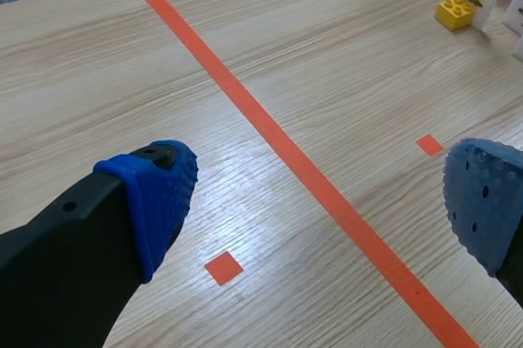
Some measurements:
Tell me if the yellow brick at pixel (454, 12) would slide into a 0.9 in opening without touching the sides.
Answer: nope
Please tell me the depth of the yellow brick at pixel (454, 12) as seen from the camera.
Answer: Depth: 20.8 in.
